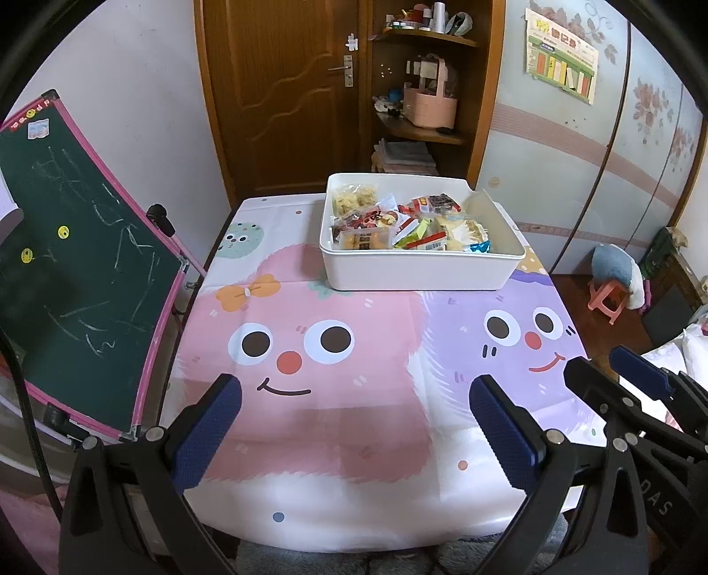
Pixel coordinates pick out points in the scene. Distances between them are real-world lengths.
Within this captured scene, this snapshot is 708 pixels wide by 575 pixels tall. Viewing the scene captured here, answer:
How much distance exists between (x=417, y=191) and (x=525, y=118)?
711 millimetres

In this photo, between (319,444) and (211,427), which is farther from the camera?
(319,444)

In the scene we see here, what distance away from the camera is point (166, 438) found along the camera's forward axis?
60mm

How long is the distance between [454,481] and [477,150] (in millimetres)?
1007

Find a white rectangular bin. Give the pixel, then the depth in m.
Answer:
(416, 272), 0.381 m

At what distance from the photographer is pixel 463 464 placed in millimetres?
253

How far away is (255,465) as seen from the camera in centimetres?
25.6

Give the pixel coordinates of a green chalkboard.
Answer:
(75,266)

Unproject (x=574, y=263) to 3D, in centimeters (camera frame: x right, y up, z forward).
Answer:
(141.7, 23.3, 129.8)

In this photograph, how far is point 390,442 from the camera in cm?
27.7

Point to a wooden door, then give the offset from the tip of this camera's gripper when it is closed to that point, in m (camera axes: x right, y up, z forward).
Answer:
(283, 89), offset (-0.364, 1.160, 0.968)

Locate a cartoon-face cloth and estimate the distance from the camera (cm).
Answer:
(310, 354), 35.0 cm

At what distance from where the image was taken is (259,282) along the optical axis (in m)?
0.433

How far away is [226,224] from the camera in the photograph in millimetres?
1563

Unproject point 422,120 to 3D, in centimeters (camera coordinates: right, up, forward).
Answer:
(28.0, 70.9, 88.3)

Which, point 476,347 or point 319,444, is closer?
point 319,444

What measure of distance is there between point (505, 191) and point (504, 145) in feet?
0.716

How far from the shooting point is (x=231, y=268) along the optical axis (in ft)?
1.497

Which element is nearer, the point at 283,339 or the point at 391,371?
the point at 391,371

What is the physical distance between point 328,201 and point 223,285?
23.2 cm

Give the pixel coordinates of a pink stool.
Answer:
[609, 301]

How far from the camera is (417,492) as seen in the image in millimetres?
237
